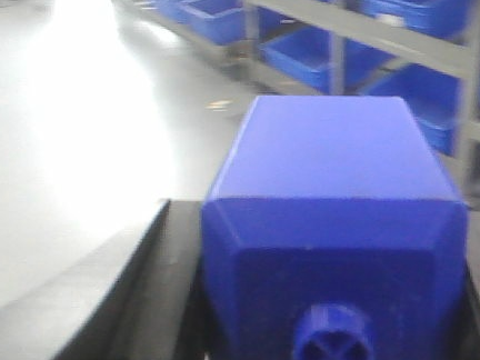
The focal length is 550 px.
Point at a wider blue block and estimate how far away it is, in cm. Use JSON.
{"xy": [335, 215], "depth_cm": 8.6}
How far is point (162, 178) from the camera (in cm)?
221.8
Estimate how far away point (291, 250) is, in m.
0.083
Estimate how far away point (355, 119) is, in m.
0.121
